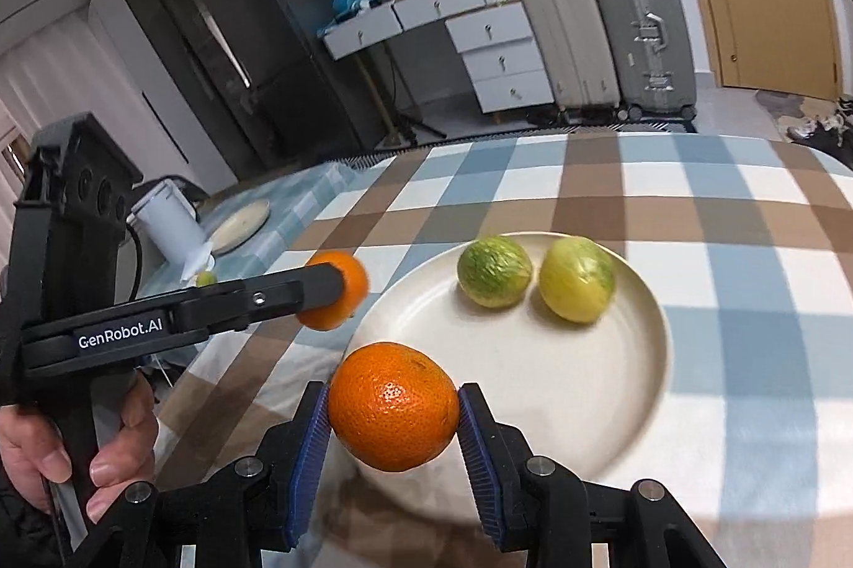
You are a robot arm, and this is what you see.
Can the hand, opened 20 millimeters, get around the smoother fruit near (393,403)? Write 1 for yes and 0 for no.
0
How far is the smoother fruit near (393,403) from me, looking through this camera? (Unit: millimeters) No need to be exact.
97 millimeters
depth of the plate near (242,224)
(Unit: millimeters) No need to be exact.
857 millimeters
